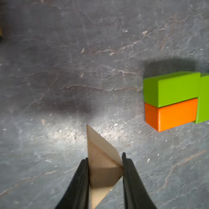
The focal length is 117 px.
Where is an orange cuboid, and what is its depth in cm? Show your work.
Pixel: (171, 113)
Opposite edges: (145, 118), (196, 112)
Span in the image = sqrt((196 - 145)^2 + (118 - 112)^2) = 51 px
Actual span ≈ 6.6 cm
Distance = focal length * actual span / span in the image = 117 * 6.6 / 51 = 15.1 cm
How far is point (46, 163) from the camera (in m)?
0.14
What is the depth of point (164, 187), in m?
0.22
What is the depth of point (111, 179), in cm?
8.8
